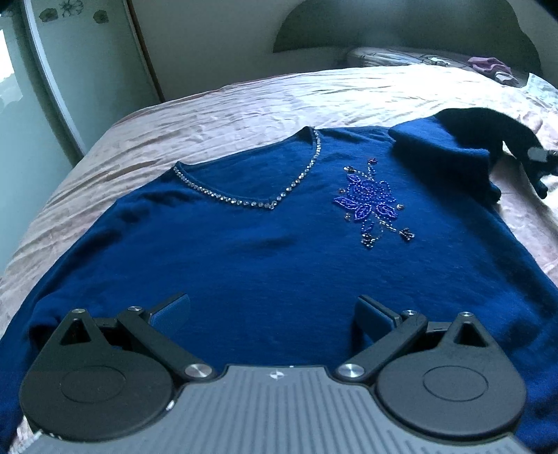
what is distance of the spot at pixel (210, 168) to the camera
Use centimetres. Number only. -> 30.3
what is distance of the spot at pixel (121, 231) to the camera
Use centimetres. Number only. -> 24.5
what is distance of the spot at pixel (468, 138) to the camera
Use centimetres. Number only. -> 24.3
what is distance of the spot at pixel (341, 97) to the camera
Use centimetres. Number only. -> 41.5
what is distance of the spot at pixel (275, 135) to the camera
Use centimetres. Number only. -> 33.9
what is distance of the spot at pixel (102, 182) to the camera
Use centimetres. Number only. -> 35.6
